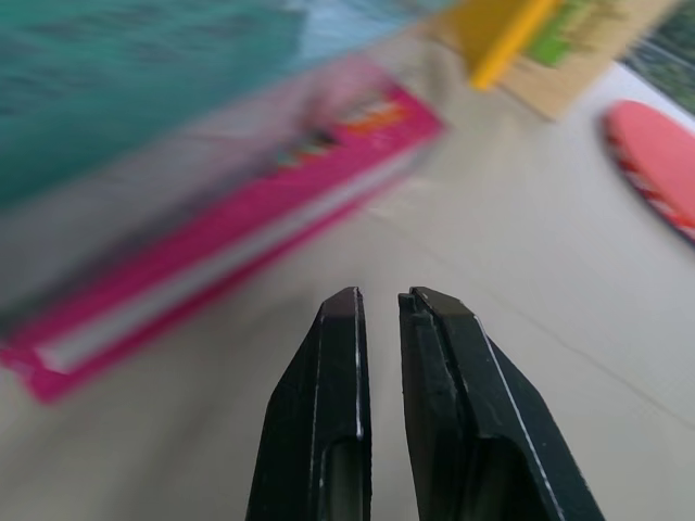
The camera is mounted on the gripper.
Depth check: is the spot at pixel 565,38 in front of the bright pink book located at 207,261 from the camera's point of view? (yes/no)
no

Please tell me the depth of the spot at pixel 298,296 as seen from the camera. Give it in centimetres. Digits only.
13.2

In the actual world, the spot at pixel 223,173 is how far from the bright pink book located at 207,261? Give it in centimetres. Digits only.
2.4

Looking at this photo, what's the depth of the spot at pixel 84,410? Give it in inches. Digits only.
3.7

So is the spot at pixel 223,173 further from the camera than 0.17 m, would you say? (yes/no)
no

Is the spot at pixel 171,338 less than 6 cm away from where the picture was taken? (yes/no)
no

